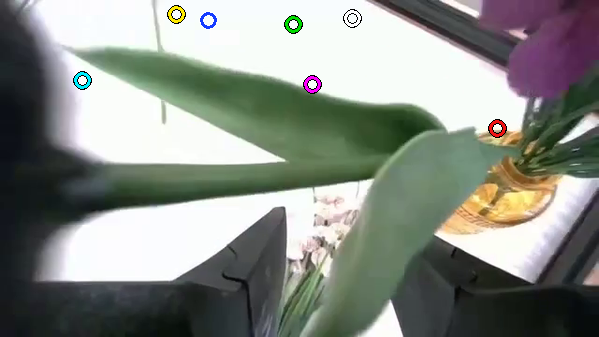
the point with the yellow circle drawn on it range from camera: 0.399m
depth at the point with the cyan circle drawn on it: 0.396m
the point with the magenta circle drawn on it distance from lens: 0.334m
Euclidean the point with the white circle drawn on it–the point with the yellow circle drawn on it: 0.235m
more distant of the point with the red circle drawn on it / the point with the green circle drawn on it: the point with the green circle drawn on it
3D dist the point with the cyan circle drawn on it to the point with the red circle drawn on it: 0.498m
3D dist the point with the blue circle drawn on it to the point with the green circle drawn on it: 0.116m
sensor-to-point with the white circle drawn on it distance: 0.349m
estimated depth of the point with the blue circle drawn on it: 0.388m
